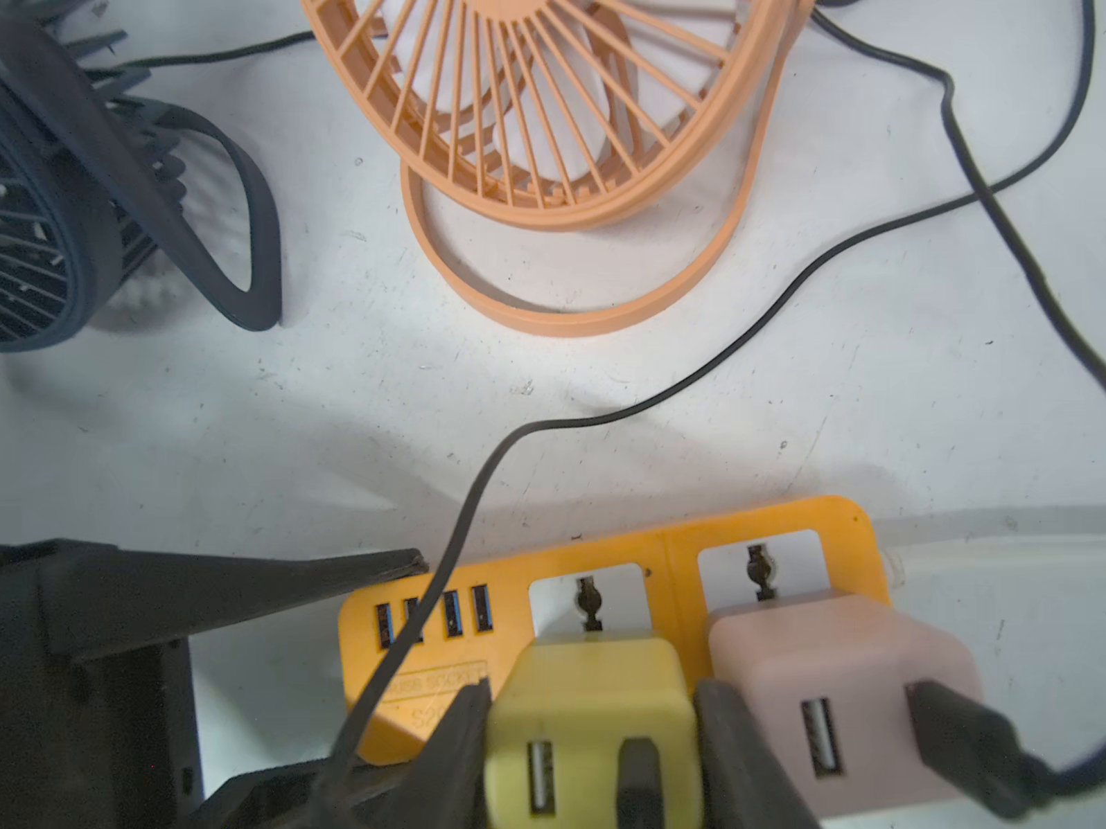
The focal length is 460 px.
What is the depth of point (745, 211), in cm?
17.7
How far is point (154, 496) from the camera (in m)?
0.189
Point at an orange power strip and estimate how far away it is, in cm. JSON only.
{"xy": [445, 662], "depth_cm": 14.3}
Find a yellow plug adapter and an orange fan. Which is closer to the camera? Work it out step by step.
Yellow plug adapter: at (594, 717), depth ≈ 8.2 cm
Orange fan: at (552, 108), depth ≈ 13.3 cm
Comparison: 8.2 < 13.3
Answer: yellow plug adapter
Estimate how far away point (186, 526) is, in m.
0.186
